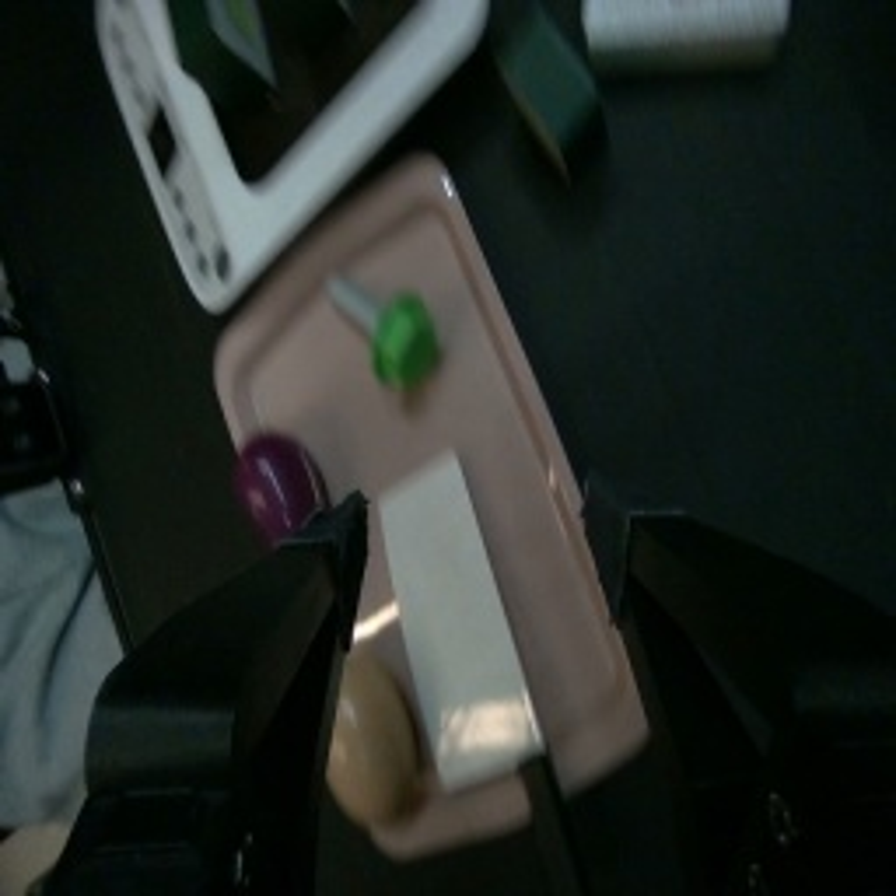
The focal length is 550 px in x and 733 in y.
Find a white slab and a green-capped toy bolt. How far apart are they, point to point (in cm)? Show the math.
White slab: at (456, 631), depth ≈ 24.1 cm
Green-capped toy bolt: at (407, 341), depth ≈ 23.0 cm
Gap in the image plane ≈ 9.6 cm
Depth gap = 24.1 − 23.0 = 1.1 cm
Distance = √(gap in the image plane² + depth gap²) = √(9.6² + 1.1²) = 9.7 cm
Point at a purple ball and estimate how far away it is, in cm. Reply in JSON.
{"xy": [274, 481], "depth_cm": 24.8}
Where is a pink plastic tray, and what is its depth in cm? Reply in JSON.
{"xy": [530, 421], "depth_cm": 23.7}
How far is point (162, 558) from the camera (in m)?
0.308
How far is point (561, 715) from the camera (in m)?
0.235
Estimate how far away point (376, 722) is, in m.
0.233
